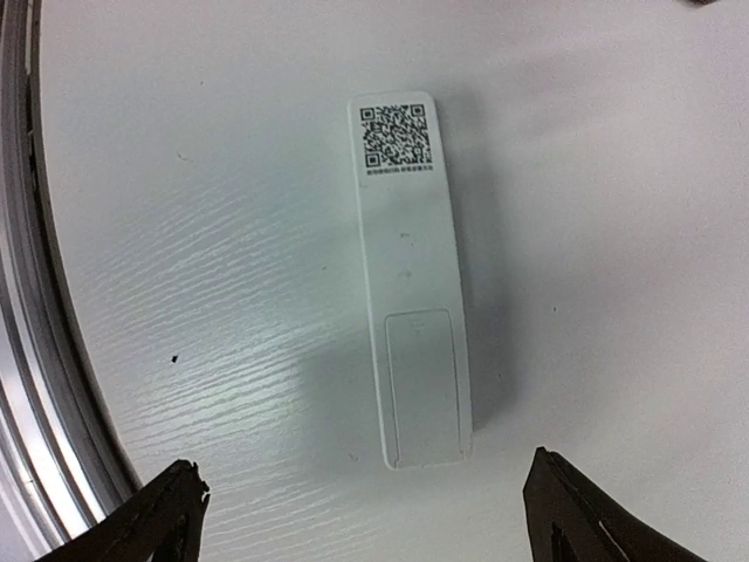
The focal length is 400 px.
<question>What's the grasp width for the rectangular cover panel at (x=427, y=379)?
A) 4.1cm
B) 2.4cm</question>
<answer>B</answer>
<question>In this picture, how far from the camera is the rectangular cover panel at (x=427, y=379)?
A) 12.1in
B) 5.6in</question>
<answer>B</answer>
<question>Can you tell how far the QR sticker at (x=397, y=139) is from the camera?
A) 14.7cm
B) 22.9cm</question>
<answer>A</answer>
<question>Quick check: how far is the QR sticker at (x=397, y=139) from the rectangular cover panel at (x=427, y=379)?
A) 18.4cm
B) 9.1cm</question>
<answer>B</answer>
